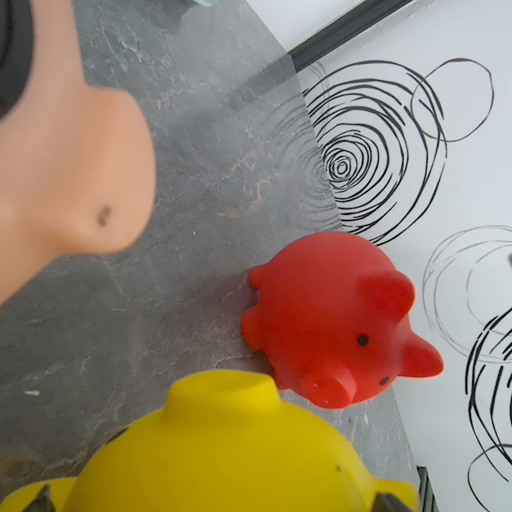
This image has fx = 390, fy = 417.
**Question:** Would pushing the yellow piggy bank near x=224, y=433 to the left, as seen from the camera, move it toward the red piggy bank near x=327, y=319?
**Answer:** No

**Question:** In the camera image, is it false that the yellow piggy bank near x=224, y=433 isn't on the red piggy bank near x=327, y=319's right?
**Answer:** No

